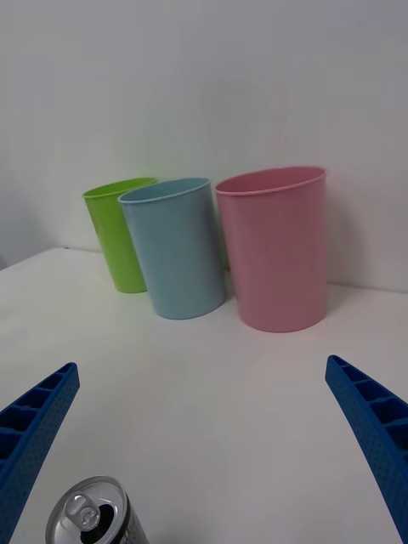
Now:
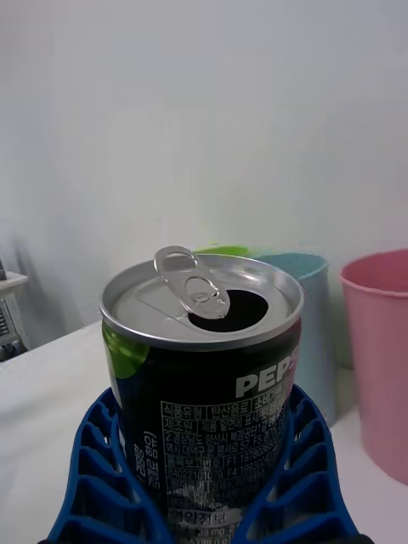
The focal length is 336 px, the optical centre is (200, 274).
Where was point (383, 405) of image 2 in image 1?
[243, 277]
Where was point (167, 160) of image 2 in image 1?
[78, 94]
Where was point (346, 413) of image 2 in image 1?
[230, 298]
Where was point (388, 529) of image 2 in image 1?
[242, 353]
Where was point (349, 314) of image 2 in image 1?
[219, 215]
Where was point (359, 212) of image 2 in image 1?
[238, 142]
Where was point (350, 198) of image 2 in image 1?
[231, 131]
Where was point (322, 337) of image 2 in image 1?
[208, 239]
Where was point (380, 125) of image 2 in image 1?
[248, 69]
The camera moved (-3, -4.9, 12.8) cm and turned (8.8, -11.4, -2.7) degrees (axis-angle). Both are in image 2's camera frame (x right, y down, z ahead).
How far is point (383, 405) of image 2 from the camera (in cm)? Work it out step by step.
Match in image 1: (243, 277)
Lens distortion: small
With the camera's turn undone = (243, 277) rotated by (-8.8, 11.4, 2.7) degrees = (313, 334)
Shift in y = 334 − 405 = -71 px
Pixels from centre = 334 − 274 = 60 px
Depth = (focal length × move down − pixels from centre × move ahead) / shift = (336 × (-4.9) − 60 × 12.8) / (-71) = (-1646.4 − 768) / (-71) = -2414.4 / (-71) = 34.0 cm
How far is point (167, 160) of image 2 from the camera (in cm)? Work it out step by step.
Match in image 1: (78, 94)
Lens distortion: small
With the camera's turn undone = (78, 94) rotated by (-8.8, 11.4, 2.7) degrees = (161, 159)
Shift in x = 161 − 167 = -6 px, too small to triangulate
Depth by eye ≈ 73.7 cm
